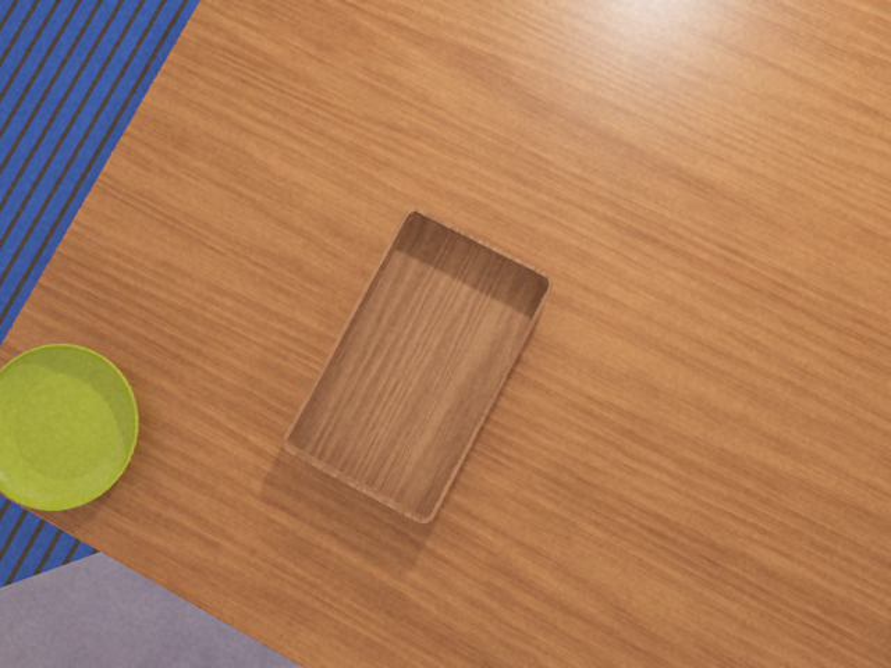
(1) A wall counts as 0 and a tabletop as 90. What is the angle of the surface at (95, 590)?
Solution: Around 0 deg.
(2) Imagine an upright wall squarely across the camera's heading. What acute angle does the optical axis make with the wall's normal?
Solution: Around 84 deg.
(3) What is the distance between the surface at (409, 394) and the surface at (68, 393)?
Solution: Around 33 cm.
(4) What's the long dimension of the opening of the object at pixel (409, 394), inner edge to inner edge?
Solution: Around 25 cm.
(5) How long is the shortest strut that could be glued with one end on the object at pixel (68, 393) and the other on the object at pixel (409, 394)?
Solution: Around 14 cm.
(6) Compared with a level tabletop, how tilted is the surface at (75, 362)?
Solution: Around 25 deg.
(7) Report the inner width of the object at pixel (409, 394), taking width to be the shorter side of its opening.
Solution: Around 15 cm.
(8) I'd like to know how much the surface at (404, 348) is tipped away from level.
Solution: Around 0 deg.
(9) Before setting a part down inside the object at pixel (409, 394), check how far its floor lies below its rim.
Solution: Around 3 cm.
